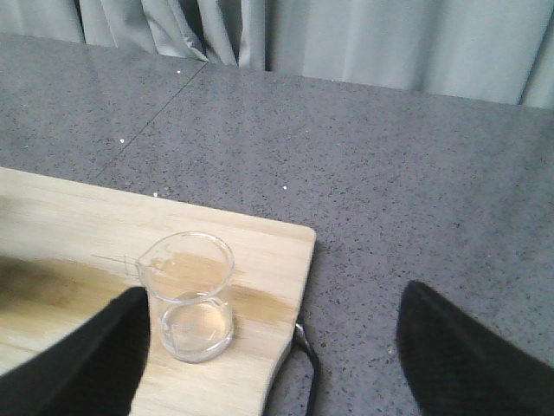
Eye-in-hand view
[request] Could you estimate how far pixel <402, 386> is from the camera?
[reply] 25.8 centimetres.
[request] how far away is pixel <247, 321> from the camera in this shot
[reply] 26.7 centimetres.
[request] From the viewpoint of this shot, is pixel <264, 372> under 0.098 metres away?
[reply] No.
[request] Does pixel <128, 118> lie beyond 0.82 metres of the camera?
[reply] No.
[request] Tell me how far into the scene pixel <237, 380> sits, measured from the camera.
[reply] 23.8 centimetres.
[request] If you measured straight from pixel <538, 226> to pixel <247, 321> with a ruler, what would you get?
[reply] 27.7 centimetres.
